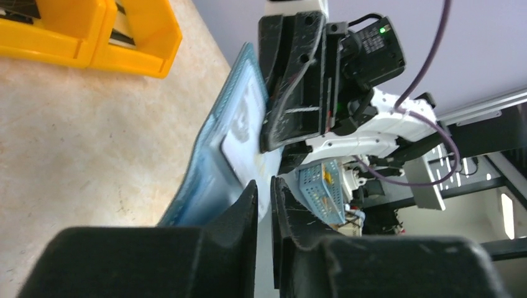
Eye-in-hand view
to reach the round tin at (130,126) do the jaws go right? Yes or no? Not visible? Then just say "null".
null
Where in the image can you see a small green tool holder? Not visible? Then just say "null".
null
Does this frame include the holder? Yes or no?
Yes.
